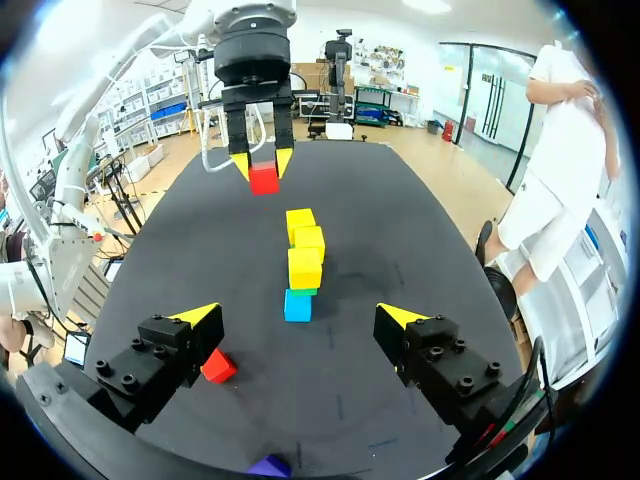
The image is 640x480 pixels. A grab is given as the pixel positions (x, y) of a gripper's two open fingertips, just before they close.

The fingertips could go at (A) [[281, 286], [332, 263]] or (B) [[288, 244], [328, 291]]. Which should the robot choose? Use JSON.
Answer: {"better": "A", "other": "finger_hits_object"}

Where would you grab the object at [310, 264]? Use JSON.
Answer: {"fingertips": [[285, 256], [330, 253]]}

